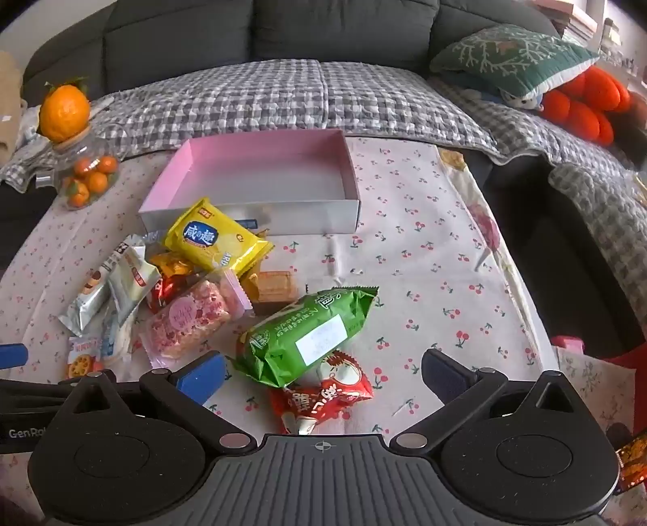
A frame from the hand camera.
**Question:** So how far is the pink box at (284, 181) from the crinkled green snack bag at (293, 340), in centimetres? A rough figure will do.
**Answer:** 27 cm

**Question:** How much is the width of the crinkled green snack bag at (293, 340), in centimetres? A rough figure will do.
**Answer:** 4 cm

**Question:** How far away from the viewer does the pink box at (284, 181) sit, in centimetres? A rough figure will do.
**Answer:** 40 cm

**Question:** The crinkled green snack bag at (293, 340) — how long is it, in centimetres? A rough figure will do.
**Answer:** 11 cm

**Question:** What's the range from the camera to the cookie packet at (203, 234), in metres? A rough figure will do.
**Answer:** 0.25 m

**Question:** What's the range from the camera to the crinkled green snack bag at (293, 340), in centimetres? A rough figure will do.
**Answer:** 20 cm

